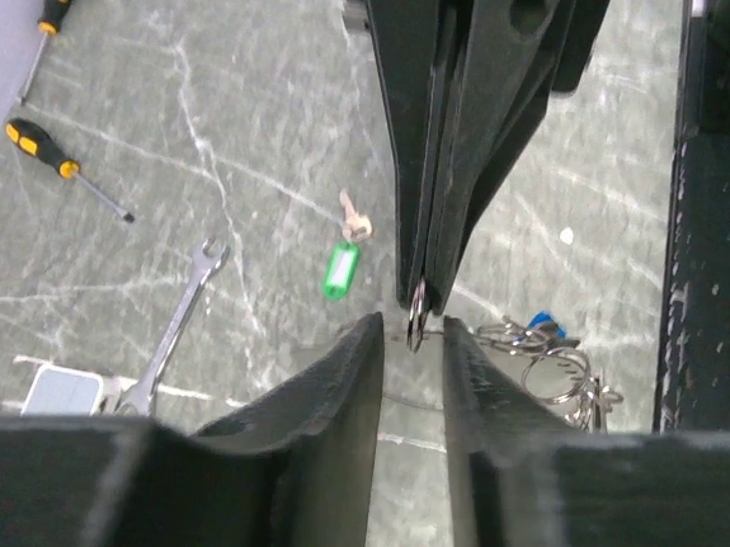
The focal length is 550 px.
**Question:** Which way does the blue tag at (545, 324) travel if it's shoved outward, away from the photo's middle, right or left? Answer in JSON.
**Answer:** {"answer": "right"}

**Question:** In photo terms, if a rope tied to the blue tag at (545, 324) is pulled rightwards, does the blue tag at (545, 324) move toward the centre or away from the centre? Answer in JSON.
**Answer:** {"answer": "away from the centre"}

